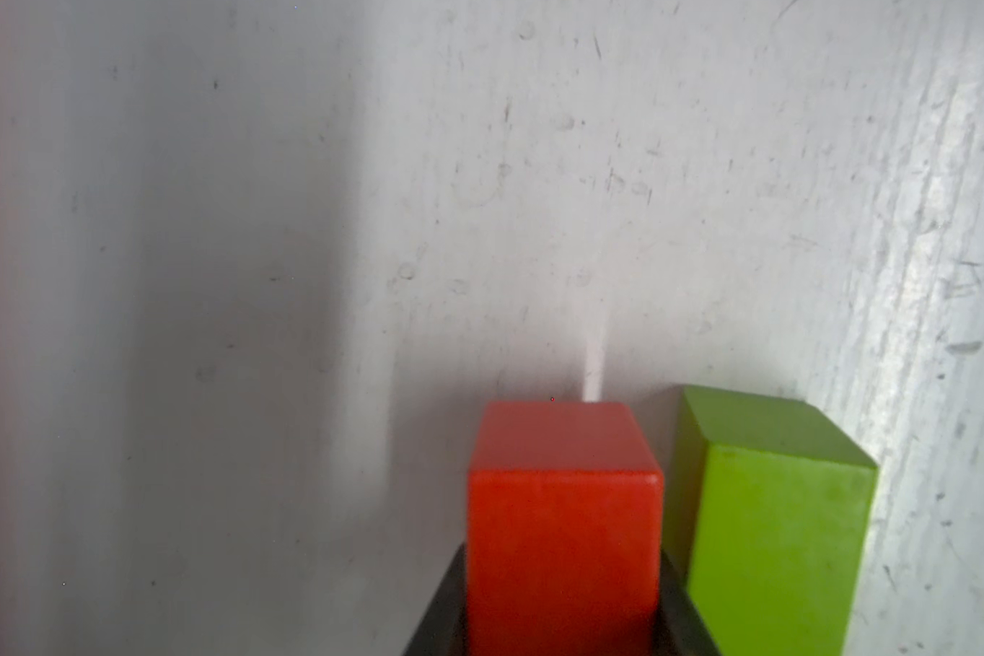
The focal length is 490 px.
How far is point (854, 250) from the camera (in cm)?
10.6
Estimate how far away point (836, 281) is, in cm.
10.7
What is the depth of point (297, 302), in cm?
12.2
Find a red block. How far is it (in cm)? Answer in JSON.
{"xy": [563, 549], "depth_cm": 7.5}
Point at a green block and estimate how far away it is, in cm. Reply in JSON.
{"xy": [770, 486], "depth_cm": 8.5}
